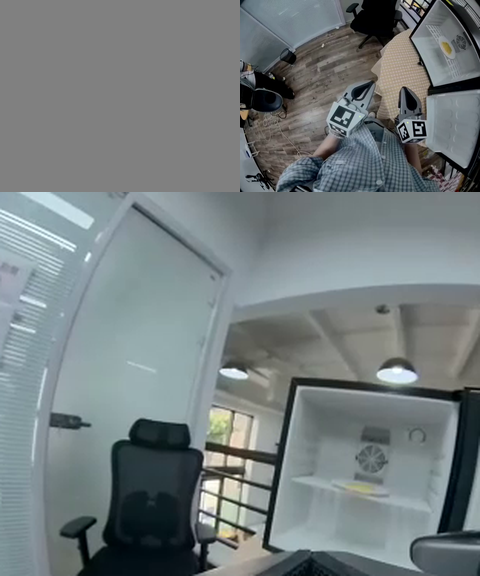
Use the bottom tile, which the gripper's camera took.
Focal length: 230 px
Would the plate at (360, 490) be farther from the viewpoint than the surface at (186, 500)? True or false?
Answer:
false
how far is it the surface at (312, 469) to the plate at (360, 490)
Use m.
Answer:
Best guess: 0.217 metres.
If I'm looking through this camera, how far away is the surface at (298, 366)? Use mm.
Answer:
The depth is 3855 millimetres.
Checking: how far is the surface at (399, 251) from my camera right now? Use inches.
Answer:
It's 50.8 inches away.
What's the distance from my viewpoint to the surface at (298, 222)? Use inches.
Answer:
81.6 inches.
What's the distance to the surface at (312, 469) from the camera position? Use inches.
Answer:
The depth is 25.5 inches.
